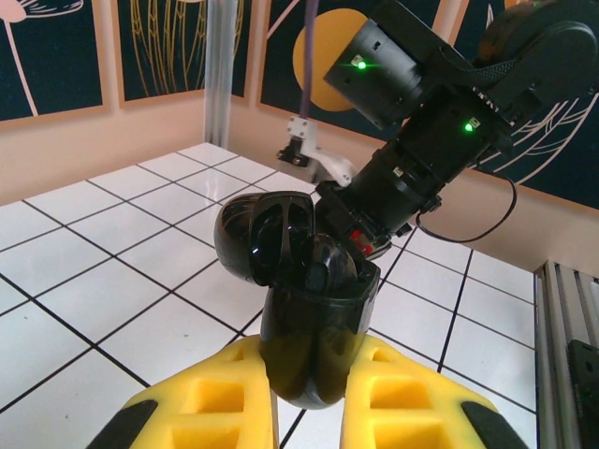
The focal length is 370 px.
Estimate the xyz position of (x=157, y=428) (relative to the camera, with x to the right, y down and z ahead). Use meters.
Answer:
(-0.022, 0.031, 0.056)

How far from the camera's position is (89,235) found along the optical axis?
493 mm

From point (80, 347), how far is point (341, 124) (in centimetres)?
57.9

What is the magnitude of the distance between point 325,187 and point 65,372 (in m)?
0.282

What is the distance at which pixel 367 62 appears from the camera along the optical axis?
241 mm

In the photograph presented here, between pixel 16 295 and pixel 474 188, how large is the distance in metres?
0.687

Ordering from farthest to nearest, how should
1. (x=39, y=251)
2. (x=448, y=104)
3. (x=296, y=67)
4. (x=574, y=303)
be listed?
(x=296, y=67), (x=574, y=303), (x=39, y=251), (x=448, y=104)

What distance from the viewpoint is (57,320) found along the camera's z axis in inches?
14.65

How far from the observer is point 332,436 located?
0.319 meters

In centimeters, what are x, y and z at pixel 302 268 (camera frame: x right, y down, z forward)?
(0.1, 0.9, 7.5)

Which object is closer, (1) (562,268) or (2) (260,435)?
(2) (260,435)

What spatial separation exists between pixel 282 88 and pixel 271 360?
2.483ft

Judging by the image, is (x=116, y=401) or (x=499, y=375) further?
(x=499, y=375)

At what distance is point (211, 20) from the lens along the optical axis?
0.742 metres

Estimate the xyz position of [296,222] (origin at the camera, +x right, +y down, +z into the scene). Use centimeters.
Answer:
(0.0, -0.1, 7.9)

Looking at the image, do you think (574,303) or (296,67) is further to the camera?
(296,67)

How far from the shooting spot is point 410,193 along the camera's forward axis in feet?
0.896

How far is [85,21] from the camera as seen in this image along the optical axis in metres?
0.535

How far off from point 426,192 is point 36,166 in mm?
563

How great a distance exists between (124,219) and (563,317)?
2.110 feet

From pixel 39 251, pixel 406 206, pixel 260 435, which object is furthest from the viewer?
pixel 39 251

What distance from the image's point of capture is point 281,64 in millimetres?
745

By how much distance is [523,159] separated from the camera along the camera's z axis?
60.6 cm
